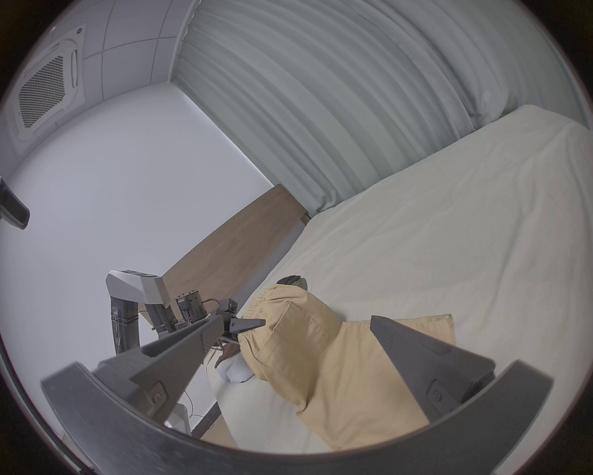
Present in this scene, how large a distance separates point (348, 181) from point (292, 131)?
1.942 feet

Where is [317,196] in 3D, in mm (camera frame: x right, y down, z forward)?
(190, -370, 1403)

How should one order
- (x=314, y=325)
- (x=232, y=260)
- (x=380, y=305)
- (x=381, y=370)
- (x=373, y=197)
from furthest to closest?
(x=232, y=260) → (x=373, y=197) → (x=380, y=305) → (x=314, y=325) → (x=381, y=370)

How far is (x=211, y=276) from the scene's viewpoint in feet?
3.087

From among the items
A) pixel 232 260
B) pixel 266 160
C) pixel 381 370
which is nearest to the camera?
pixel 381 370

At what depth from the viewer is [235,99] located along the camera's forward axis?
1115 millimetres

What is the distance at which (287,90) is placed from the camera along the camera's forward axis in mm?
910

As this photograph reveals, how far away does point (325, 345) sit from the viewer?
0.994 feet

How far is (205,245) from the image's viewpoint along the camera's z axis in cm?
99.0

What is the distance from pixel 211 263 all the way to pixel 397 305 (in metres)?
1.024

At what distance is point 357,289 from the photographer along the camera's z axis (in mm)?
432

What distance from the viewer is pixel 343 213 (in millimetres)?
1037

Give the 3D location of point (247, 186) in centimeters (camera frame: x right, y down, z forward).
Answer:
(-44.1, -47.3, 139.0)

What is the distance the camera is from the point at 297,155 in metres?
1.257

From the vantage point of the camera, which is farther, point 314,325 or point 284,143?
point 284,143

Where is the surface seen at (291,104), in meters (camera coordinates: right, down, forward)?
(-0.035, -0.998, 0.991)

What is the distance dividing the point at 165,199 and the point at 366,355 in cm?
139.3

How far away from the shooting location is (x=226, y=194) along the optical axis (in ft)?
4.115

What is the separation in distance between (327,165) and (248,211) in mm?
732

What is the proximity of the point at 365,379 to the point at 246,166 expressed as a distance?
167.3 centimetres

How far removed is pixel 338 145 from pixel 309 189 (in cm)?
46.7

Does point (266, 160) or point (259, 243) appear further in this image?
point (266, 160)
